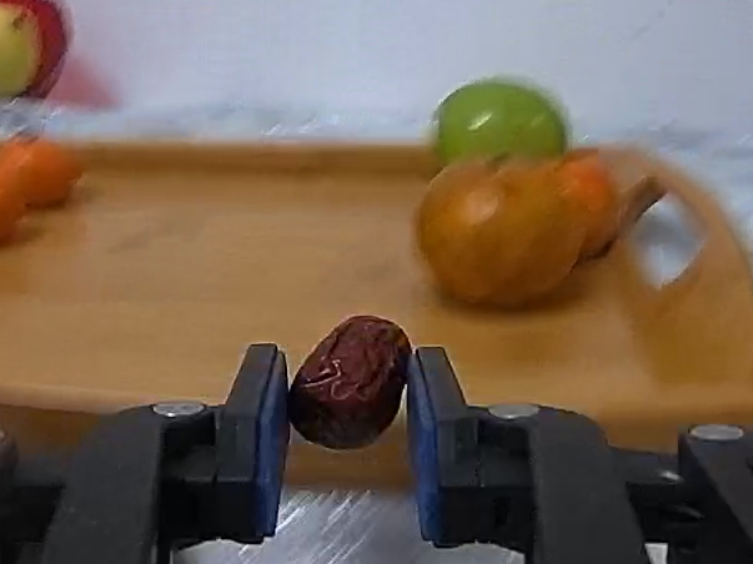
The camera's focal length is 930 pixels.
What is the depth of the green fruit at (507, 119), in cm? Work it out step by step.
Real size ≈ 5.2 cm
Edge pixels: (435, 123), (562, 117)
Apparent size = sqrt((562 - 435)^2 + (123 - 117)^2) = 127 px
Distance from the camera = focal length * real size / apparent size = 930 * 5.2 / 127 = 38.1 cm
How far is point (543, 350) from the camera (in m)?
0.270
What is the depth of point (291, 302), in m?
0.307
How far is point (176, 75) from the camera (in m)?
0.824
